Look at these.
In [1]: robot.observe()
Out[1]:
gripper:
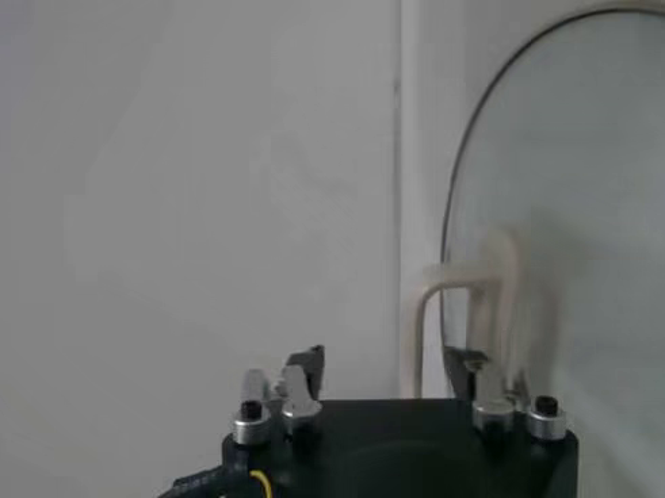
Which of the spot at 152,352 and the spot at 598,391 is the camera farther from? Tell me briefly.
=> The spot at 152,352.
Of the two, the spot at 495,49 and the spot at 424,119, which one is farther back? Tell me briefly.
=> The spot at 424,119, by depth.
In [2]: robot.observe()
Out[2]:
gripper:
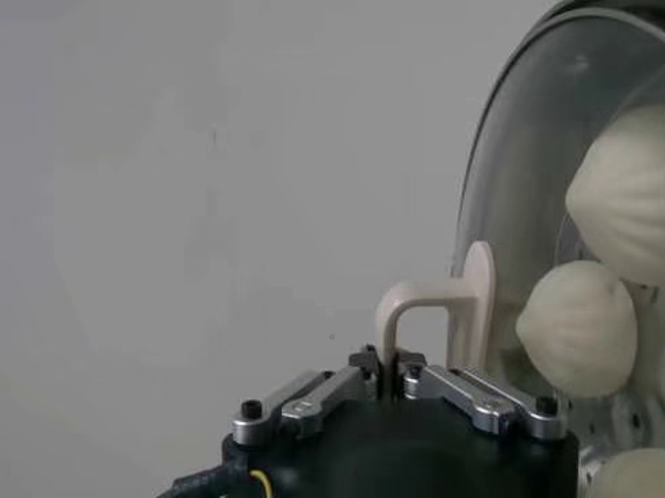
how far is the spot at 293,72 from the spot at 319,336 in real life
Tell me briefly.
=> 29.5 cm or so.
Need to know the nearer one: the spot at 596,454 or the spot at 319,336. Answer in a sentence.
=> The spot at 596,454 is nearer the lens.
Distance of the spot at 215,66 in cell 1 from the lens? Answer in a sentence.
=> It's about 45.9 cm away.
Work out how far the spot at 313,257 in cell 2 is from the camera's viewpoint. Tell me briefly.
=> Maybe 50.9 cm.
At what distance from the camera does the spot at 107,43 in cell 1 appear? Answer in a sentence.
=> That's 44.6 cm.
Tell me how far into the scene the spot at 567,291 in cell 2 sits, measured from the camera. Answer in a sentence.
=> The depth is 23.7 cm.
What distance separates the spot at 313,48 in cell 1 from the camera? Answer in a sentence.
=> The camera is 46.2 cm from the spot at 313,48 in cell 1.
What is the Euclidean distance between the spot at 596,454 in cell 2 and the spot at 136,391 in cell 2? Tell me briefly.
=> Straight line: 48.8 cm.
